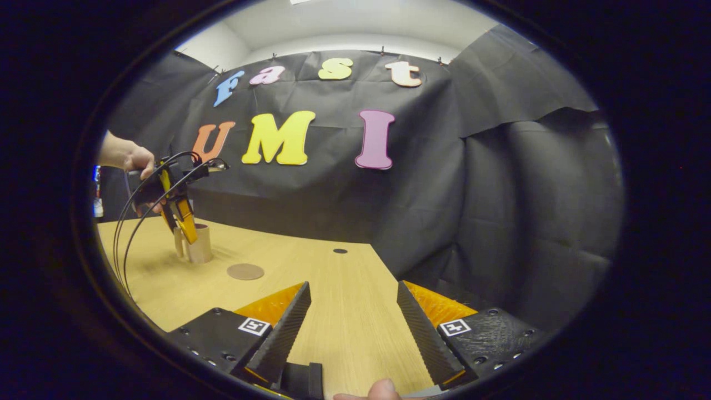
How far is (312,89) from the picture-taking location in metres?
0.786

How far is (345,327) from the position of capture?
21.8 cm

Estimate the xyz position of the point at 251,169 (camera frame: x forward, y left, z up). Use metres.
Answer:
(0.748, 0.517, 0.198)

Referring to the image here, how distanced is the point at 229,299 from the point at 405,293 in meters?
0.310

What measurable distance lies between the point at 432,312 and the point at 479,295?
660mm

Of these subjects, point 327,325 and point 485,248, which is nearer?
point 327,325

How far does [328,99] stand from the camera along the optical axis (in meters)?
0.780

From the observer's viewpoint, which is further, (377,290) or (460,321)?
(377,290)

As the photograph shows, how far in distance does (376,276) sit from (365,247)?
296mm

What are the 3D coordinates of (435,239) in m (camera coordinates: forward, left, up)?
(0.723, -0.346, -0.176)

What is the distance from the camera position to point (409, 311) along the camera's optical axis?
10.6cm

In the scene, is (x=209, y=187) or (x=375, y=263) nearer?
(x=375, y=263)

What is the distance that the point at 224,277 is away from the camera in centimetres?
28.6

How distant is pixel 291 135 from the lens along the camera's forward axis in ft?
2.513

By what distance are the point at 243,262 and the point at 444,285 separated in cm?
81.4

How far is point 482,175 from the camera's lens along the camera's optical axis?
577mm

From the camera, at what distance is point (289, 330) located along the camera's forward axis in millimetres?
79
